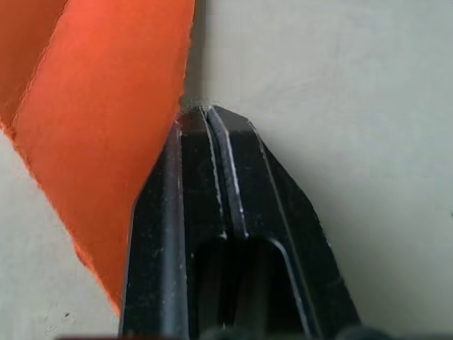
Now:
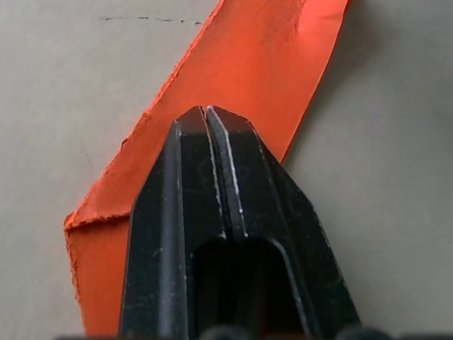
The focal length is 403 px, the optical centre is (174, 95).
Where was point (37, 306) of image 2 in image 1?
[3, 195]
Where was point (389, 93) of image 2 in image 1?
out of view
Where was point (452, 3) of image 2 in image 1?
out of view
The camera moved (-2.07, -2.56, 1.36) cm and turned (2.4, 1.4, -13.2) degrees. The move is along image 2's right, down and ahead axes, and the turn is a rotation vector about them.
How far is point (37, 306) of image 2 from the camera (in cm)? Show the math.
In image 1: (3, 195)
Lens distortion: small
Corrected for the turn = (3, 195) rotated by (-2.4, -1.4, 13.2) degrees = (-31, 170)
Parallax in y = 170 - 306 = -136 px
Pixels from centre = 170 - 95 = 75 px
Depth = (focal length * move down - pixels from centre * move ahead) / parallax = (403 * (-2.56) - 75 * 1.36) / (-136) = (-1031.68 - 102) / (-136) = -1133.68 / (-136) = 8.3 cm
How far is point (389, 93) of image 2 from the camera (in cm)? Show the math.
In image 1: out of view, so can't triangulate
Depth ≈ 11.2 cm
